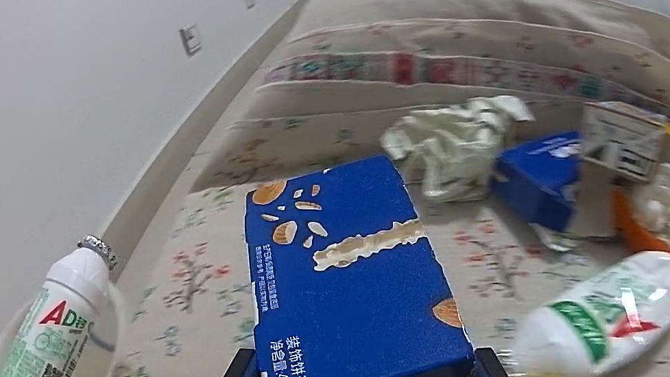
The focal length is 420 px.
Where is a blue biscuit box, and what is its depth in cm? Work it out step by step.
Pixel: (358, 329)
Edges: (256, 316), (438, 265)
Size in pixels = √((438 - 256)² + (316 - 265)²) = 189 px
Physical size ≈ 5.6 cm
Distance = focal length × physical size / size in pixels = 420 × 5.6 / 189 = 12.4 cm
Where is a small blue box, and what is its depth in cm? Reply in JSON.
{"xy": [537, 174], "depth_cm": 23.4}
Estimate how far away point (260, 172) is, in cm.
34.1
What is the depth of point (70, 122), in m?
0.67
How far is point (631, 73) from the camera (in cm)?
26.1
